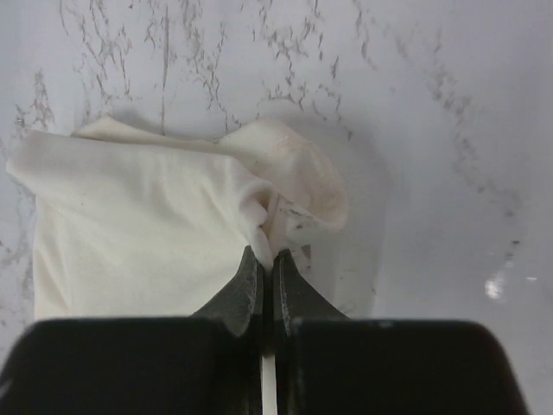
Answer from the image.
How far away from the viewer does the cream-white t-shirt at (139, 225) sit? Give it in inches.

8 in

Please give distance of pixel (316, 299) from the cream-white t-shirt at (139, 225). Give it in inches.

6 in

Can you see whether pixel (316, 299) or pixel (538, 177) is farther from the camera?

Pixel (538, 177)

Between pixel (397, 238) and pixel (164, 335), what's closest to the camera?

Pixel (164, 335)

